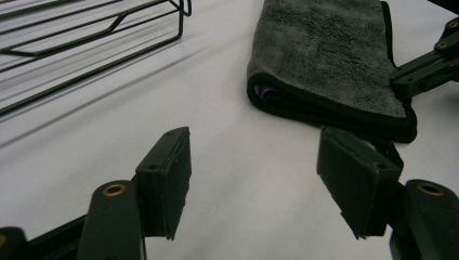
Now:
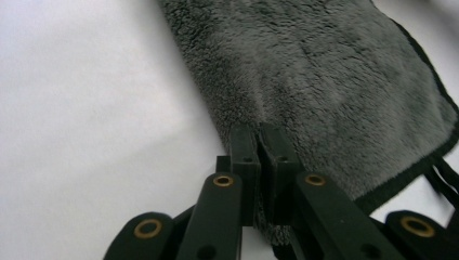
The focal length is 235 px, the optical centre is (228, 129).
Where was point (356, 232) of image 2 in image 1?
on the gripper
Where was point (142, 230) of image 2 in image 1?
on the gripper
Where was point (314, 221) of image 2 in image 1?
on the gripper
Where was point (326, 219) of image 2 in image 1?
on the gripper
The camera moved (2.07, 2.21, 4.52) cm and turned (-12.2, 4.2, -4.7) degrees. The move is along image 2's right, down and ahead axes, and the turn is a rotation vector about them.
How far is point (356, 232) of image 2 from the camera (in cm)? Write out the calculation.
Match in image 1: it moves with the camera, so can't triangulate
Depth by eye ≈ 5.1 cm
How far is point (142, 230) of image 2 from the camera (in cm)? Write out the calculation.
Match in image 1: it moves with the camera, so can't triangulate
Depth by eye ≈ 5.5 cm
